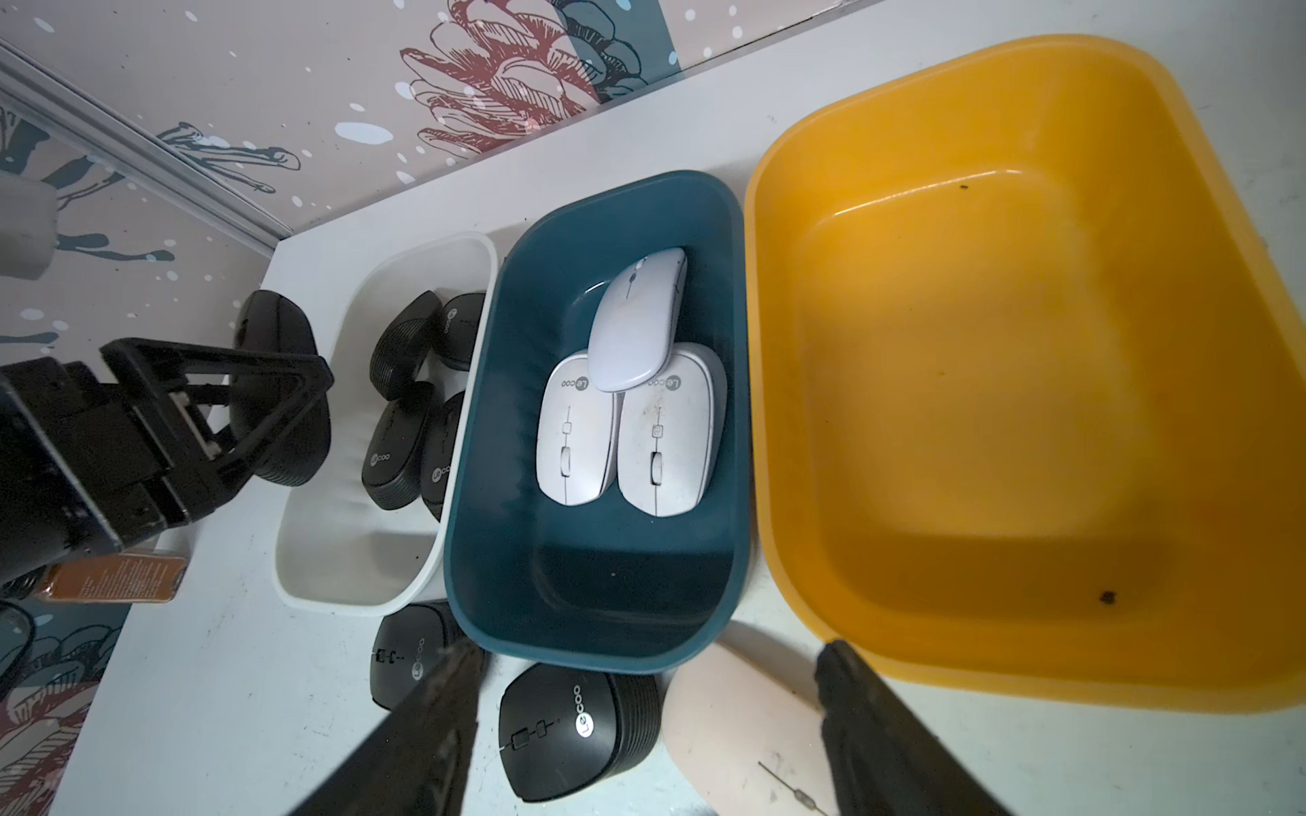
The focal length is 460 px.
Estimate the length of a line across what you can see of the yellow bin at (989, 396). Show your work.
True size ≈ 24.9 cm
Opposite edges: (1025, 39), (1025, 696)
Size in pixels = 696 - 39 = 657 px
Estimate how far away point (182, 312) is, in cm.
59.4
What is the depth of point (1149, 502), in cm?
18.4
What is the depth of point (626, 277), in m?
0.292
